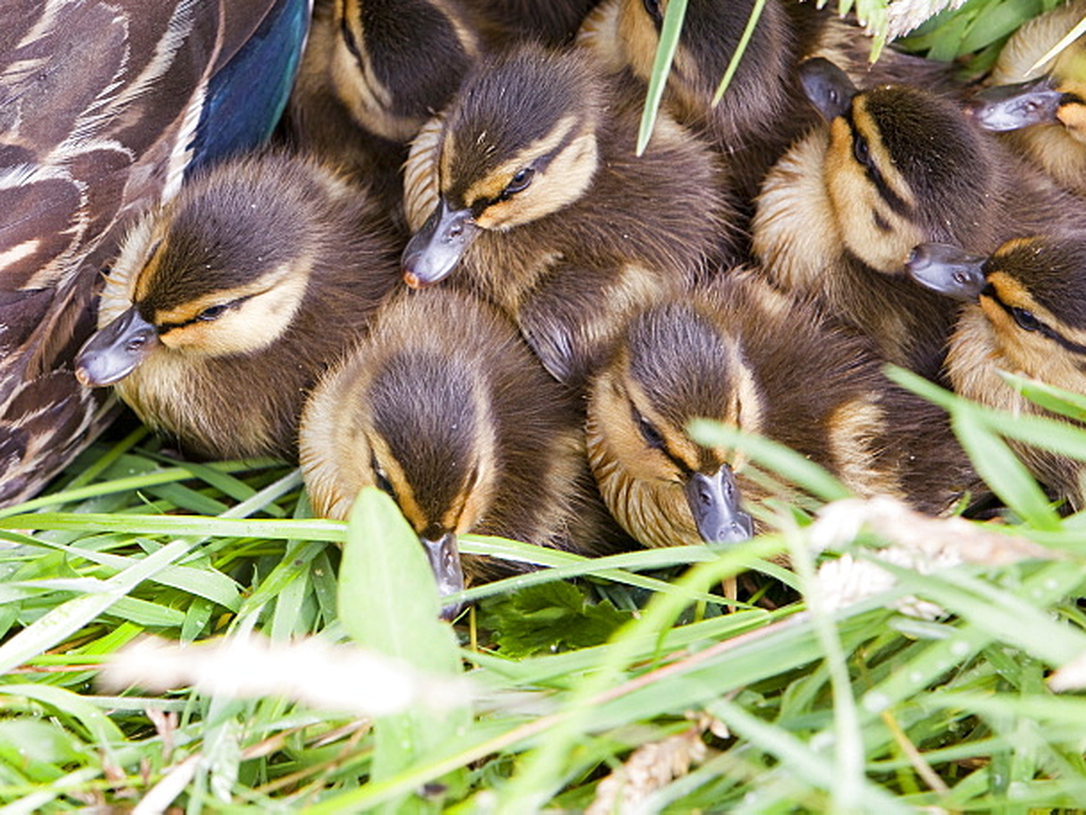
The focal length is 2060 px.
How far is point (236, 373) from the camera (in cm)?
41.0
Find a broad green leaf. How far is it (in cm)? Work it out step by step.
Position in the image: (396, 625)
Opposite edges: (371, 489), (421, 757)
Apparent size = sqrt((421 - 371)**2 + (757 - 489)**2) = 273 px
Actual size ~ 4.2 cm
Depth = focal length * actual size / apparent size = 2060 * 4.2 / 273 = 31.7 cm
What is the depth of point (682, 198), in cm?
41.0
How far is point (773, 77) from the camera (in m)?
0.415
